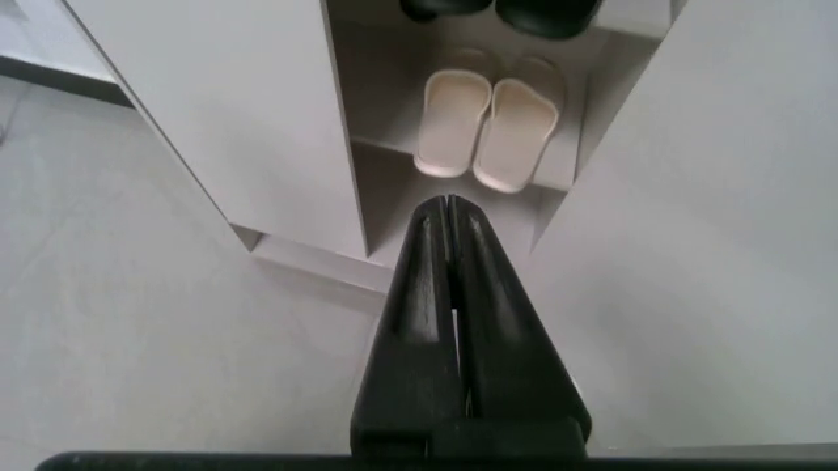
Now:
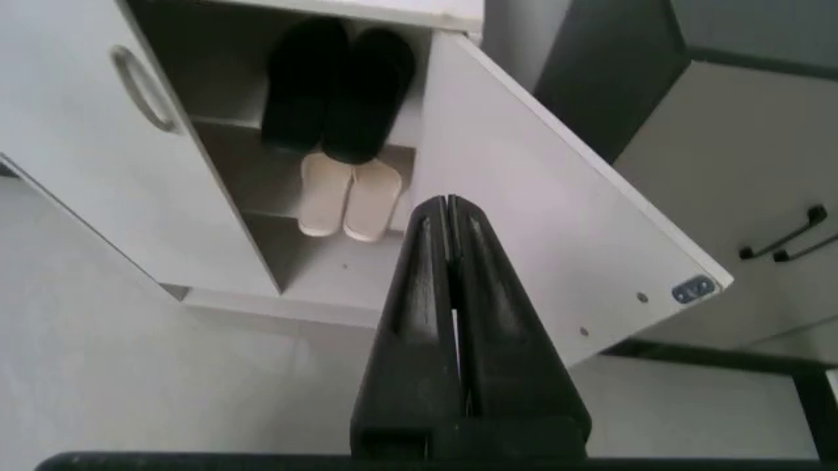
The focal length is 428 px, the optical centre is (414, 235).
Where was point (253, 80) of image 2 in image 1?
out of view
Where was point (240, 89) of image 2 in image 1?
out of view
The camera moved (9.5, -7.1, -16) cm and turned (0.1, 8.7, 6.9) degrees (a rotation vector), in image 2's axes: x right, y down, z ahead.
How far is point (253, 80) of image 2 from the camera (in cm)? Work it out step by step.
In image 1: out of view, so can't triangulate
Estimated depth ≈ 58.6 cm
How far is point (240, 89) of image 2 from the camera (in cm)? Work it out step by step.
In image 1: out of view, so can't triangulate
Estimated depth ≈ 58.3 cm
